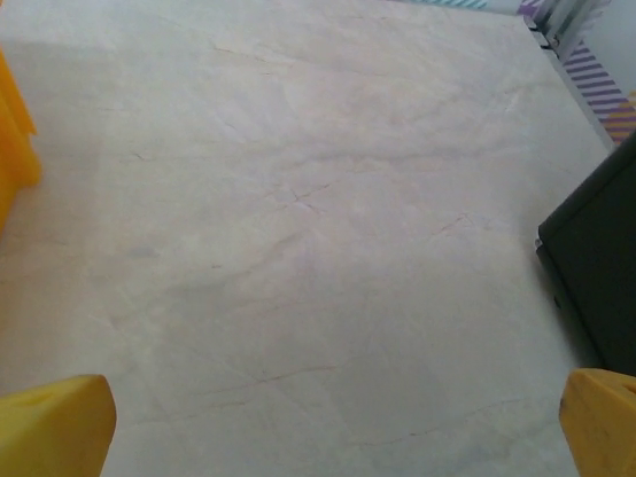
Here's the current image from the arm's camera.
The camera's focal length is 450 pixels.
Query: Camera distance of the black case seen at (634, 260)? No need to be exact.
Result: 18cm.
Query: How far away from the viewer does point (382, 31) sit? No need to be exact.
Result: 36cm.
Query: If I'm looking through this camera, how far away is point (51, 476)? No need to be exact.
Result: 8cm.
Query: Taking depth into account, what's the distance between the black case seen at (634, 260) and point (250, 111)? No need to be exact.
Result: 22cm.
Query: Estimate the camera's range to point (250, 111). No need to be exact.
Result: 28cm.
